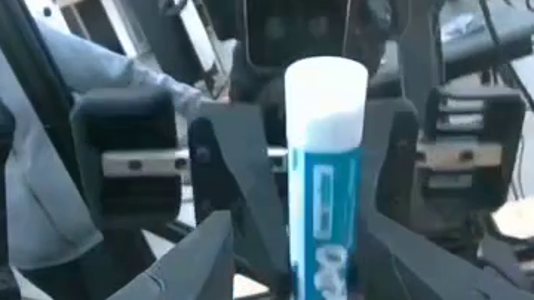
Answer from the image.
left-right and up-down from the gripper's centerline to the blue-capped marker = Right by 8 millimeters, then up by 30 millimeters
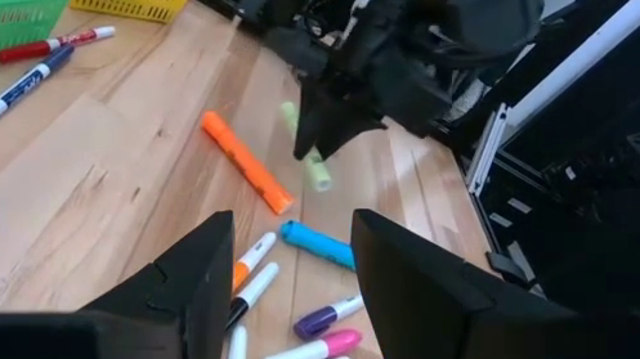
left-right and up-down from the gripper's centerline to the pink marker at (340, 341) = Right by 47 millimeters, then down by 165 millimeters
